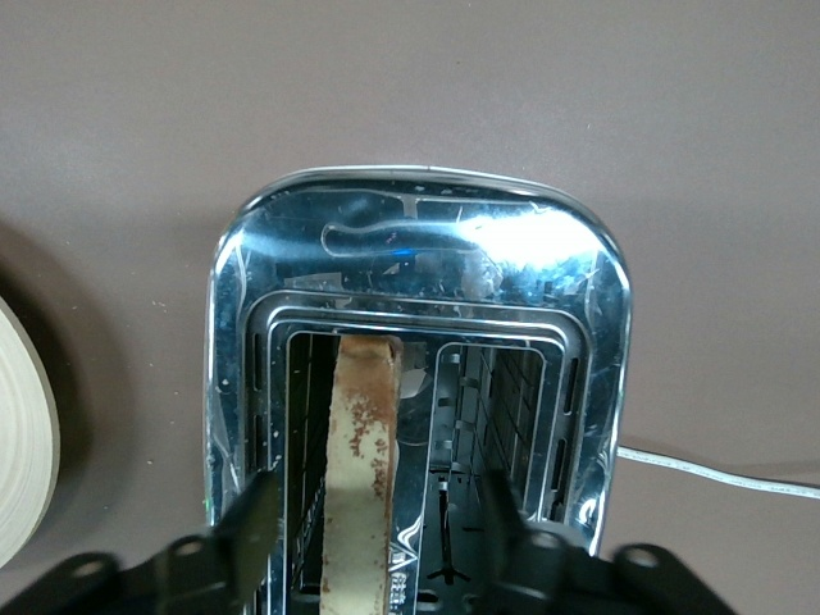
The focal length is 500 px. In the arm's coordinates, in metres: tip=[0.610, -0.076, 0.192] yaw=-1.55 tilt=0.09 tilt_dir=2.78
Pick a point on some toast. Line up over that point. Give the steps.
Toast: at (359, 450)
Where the gripper would land: (380, 489)
Error right in the picture ≈ -0.003 m
Error up in the picture ≈ 0.025 m
Picture right, in the arm's axes = (cos(yaw), sin(yaw)) = (cos(-1.55), sin(-1.55)) = (0.021, -1.000)
Picture up, in the arm's axes = (-sin(yaw), cos(yaw)) = (1.000, 0.021)
Move = error right × picture right + error up × picture up = -0.003 × (0.021, -1.000) + 0.025 × (1.000, 0.021) = (0.025, 0.004) m
New position = tip + move = (0.610, -0.076) + (0.025, 0.004) = (0.635, -0.072) m
Distance to move = √(0.025² + 0.004²) = 0.025 m
Lined up before moving (within 0.02 m)? 0.025 ≥ 0.02, so no
